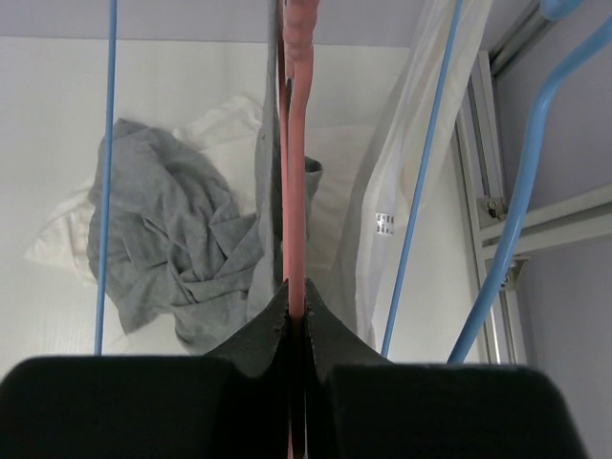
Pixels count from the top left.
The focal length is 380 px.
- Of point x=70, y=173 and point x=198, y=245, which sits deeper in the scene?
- point x=70, y=173
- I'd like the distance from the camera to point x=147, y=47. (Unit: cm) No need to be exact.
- 54 centimetres
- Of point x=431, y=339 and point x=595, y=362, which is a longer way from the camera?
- point x=431, y=339
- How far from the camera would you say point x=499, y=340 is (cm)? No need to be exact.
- 46 centimetres
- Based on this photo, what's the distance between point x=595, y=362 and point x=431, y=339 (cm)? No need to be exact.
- 17 centimetres
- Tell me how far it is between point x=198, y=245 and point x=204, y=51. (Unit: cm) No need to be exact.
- 30 centimetres
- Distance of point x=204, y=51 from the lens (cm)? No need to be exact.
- 54 centimetres
